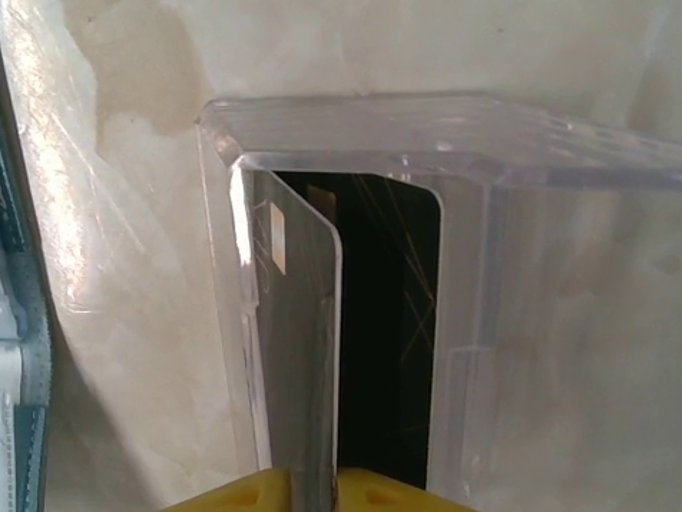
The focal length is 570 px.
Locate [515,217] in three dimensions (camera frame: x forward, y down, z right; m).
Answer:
(0.126, -0.008, 0.038)

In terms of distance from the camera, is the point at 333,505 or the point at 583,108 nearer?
the point at 333,505

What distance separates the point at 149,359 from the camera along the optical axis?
14.5 cm

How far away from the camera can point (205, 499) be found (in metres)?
0.076

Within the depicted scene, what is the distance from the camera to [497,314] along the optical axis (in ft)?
0.443

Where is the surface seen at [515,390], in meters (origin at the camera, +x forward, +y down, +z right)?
(0.143, 0.034, 0.044)

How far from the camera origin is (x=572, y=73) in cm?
11.5

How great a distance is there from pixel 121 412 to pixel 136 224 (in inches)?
2.25

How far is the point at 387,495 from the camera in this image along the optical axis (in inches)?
3.09

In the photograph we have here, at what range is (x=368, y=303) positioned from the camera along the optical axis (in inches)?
4.58

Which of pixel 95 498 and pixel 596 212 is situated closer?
pixel 596 212

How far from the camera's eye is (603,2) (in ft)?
0.360

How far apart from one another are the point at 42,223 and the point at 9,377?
4.2cm

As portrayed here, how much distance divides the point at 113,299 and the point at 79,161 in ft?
0.115

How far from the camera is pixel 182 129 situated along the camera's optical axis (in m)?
0.122

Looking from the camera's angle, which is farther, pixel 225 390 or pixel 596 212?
pixel 225 390

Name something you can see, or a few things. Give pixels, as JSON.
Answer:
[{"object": "pale credit card", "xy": [303, 319]}, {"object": "clear box", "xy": [596, 290]}]
